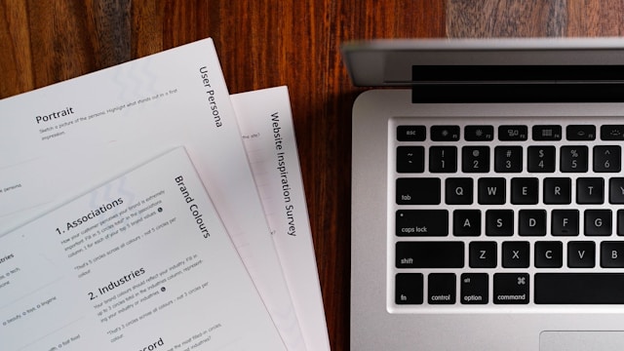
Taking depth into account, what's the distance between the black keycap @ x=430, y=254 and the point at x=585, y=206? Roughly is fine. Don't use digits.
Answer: four inches
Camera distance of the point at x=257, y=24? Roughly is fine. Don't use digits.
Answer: twenty-three inches
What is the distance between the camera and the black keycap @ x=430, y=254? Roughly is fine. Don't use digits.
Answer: twenty-two inches
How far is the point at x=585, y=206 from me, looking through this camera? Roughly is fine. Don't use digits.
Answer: twenty-two inches
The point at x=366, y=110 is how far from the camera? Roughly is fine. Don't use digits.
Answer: twenty-two inches
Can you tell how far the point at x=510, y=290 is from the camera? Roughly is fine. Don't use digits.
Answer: twenty-two inches
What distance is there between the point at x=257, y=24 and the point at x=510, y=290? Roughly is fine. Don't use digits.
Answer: nine inches
